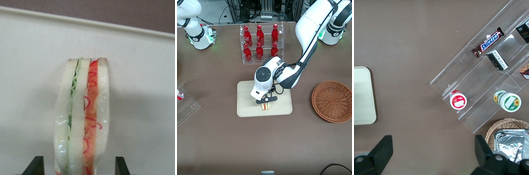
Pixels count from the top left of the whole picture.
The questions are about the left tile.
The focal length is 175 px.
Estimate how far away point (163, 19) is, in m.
0.199
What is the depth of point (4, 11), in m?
0.194
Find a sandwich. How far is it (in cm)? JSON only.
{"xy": [82, 127], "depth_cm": 14.8}
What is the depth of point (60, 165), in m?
0.149
